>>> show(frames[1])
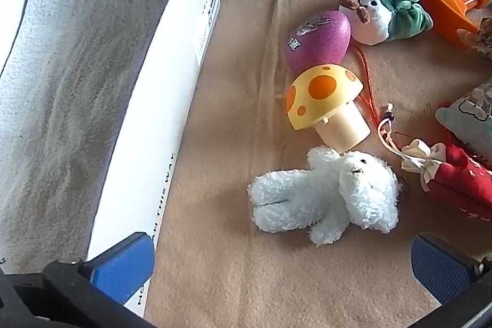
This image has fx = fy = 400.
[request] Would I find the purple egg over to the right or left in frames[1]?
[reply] Right.
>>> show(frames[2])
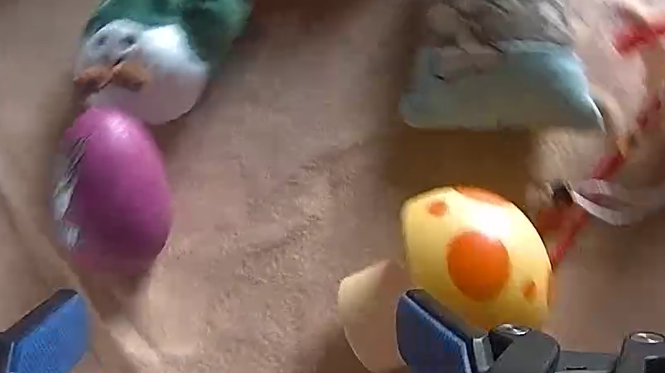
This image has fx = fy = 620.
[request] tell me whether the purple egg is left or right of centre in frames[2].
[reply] Left.
